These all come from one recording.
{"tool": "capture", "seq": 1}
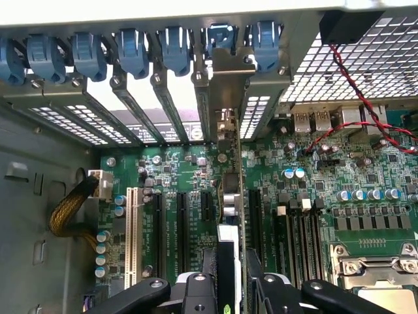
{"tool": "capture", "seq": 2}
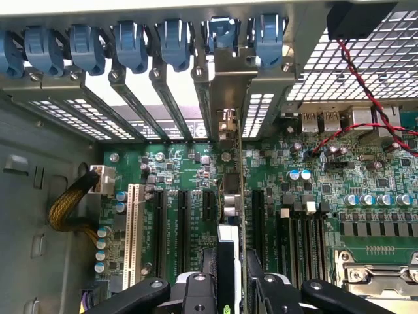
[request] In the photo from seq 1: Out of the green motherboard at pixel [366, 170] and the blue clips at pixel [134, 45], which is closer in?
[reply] The blue clips.
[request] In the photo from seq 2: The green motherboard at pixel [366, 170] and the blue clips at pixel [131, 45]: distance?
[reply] Estimated: 0.205 meters.
